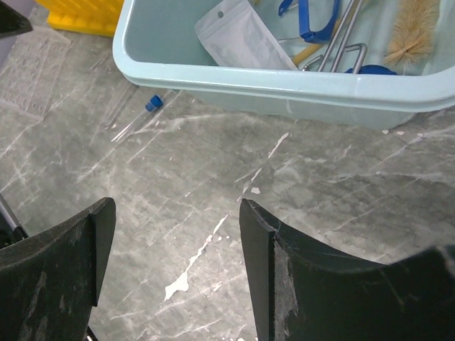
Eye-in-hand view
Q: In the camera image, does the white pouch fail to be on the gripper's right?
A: no
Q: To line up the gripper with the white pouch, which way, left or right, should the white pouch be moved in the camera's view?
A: left
